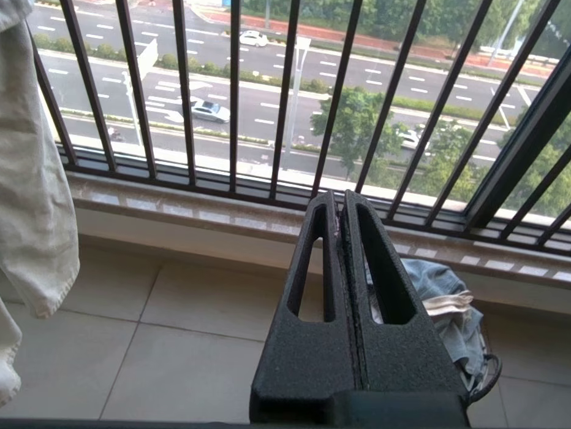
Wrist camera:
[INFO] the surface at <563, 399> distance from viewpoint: 4 feet
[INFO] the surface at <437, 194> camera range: 5 feet
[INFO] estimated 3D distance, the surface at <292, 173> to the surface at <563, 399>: 4 feet
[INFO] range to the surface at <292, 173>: 5 feet
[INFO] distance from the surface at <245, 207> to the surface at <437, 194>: 2 feet
